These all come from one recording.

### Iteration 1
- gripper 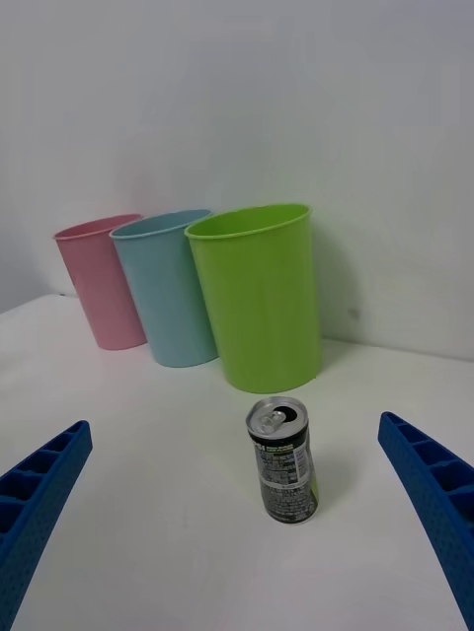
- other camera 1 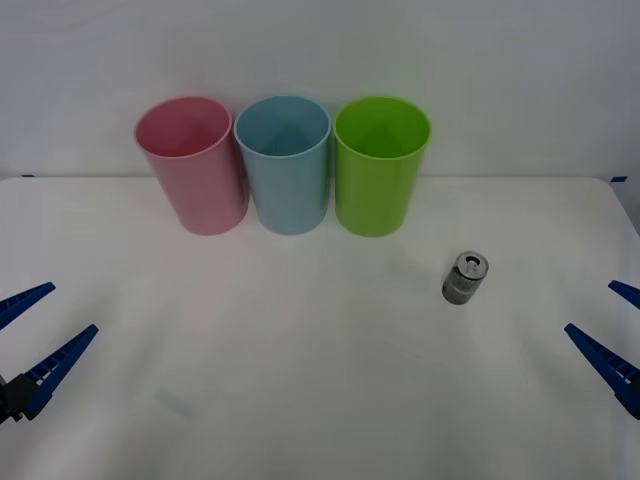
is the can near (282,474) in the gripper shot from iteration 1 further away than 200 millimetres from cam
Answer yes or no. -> Yes.
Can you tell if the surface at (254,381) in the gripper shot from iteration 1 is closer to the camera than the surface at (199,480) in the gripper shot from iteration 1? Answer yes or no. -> No.

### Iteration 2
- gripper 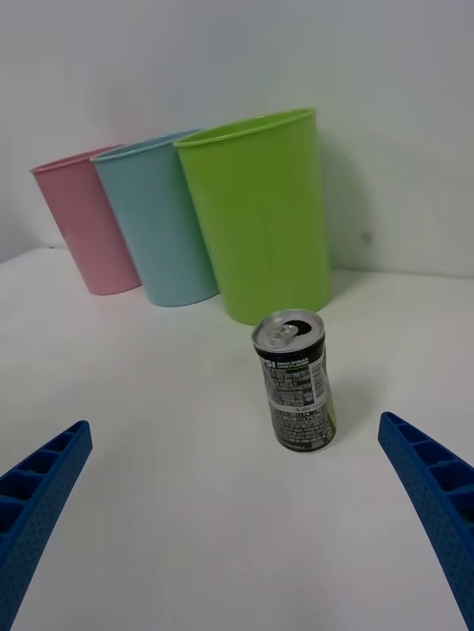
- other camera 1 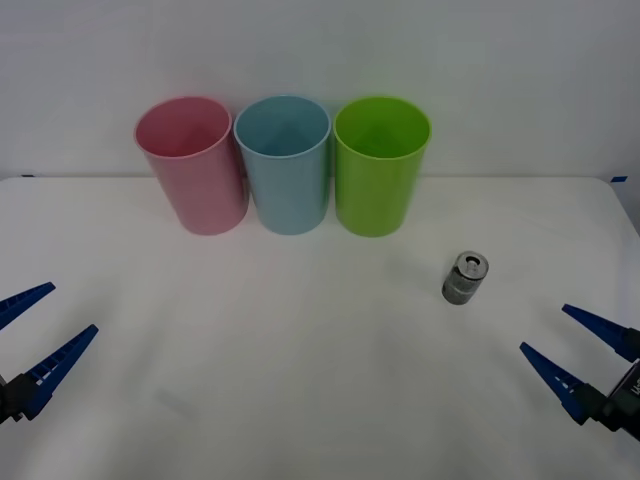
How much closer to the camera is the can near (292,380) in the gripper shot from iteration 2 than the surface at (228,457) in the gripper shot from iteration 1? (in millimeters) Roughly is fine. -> 161 millimetres.
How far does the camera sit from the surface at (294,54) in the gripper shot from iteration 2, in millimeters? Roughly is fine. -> 448 millimetres.

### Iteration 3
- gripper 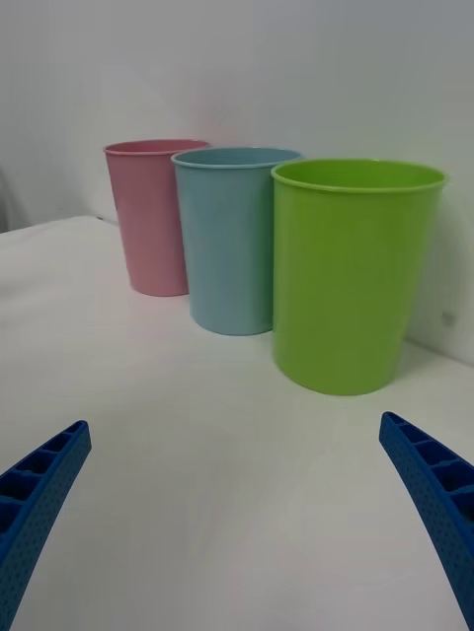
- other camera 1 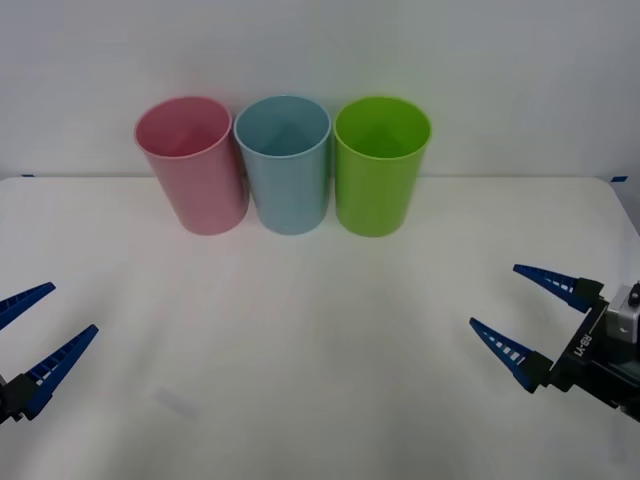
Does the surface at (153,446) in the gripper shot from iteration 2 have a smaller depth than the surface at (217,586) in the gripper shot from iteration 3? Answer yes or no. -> No.
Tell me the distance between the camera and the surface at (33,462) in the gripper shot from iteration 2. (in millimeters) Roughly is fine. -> 116 millimetres.
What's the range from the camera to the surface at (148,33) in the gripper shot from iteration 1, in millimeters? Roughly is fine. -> 567 millimetres.
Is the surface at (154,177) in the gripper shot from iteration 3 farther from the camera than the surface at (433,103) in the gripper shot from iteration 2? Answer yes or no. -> Yes.
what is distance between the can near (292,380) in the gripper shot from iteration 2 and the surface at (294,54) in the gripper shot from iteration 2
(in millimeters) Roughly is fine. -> 396 millimetres.
